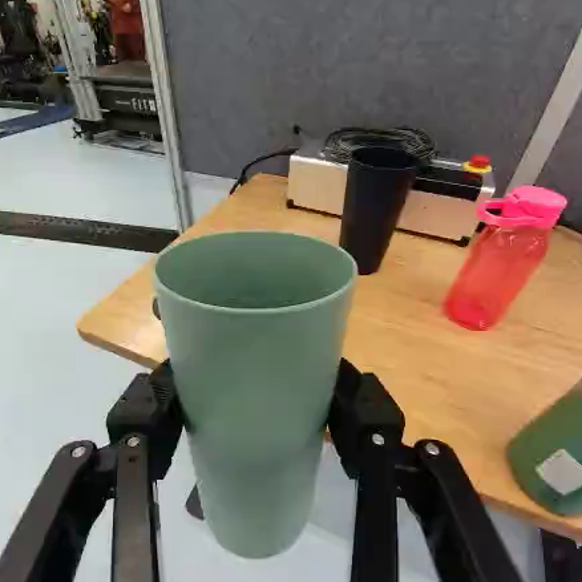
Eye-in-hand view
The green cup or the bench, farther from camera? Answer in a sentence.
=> The bench is further away.
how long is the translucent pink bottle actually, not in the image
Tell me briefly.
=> Estimated 17.7 cm.
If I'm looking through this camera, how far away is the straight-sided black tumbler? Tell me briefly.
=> Somewhere near 42.2 cm.
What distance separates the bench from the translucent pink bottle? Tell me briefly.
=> Best guess: 14.3 cm.
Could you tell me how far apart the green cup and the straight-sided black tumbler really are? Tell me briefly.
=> approx 38.1 cm
